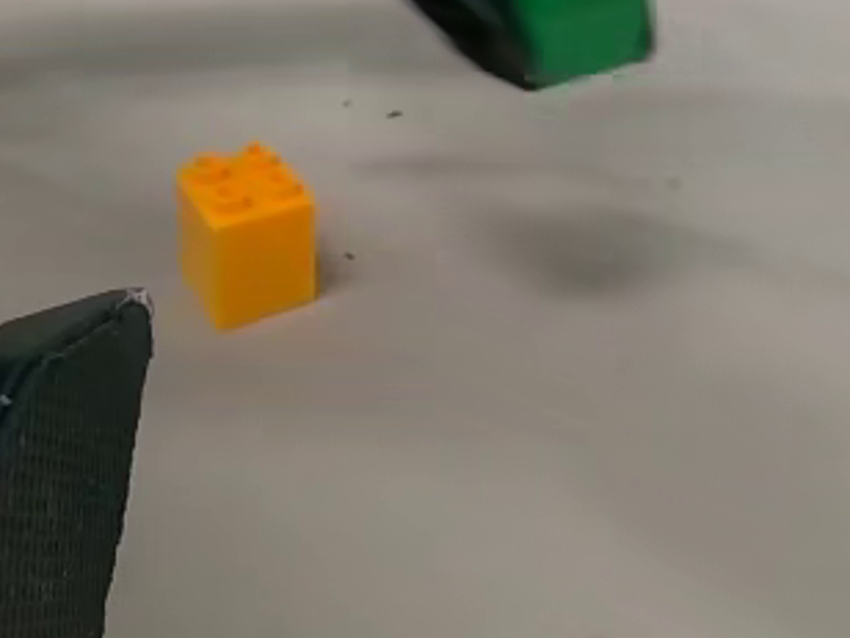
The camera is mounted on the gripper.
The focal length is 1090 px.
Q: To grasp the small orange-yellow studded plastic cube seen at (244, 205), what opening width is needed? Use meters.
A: 0.038 meters.
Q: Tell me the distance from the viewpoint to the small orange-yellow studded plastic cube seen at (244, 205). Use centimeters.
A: 29.8 centimeters.
